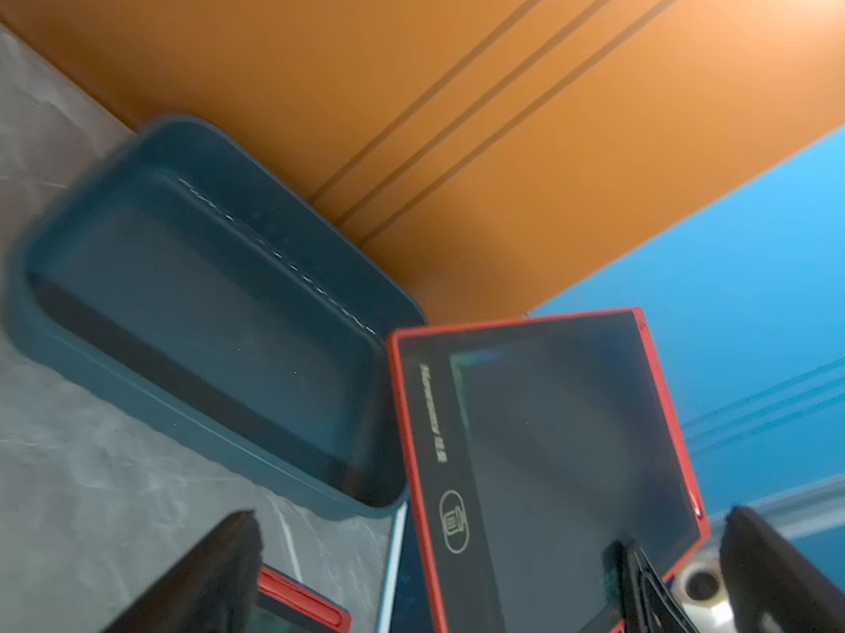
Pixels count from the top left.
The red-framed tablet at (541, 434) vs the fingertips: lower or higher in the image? higher
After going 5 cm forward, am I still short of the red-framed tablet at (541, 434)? yes
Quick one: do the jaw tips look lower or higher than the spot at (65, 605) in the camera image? higher
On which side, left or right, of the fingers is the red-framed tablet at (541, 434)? right
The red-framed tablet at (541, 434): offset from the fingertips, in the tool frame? right 2.5 cm, down 11.0 cm, forward 13.1 cm
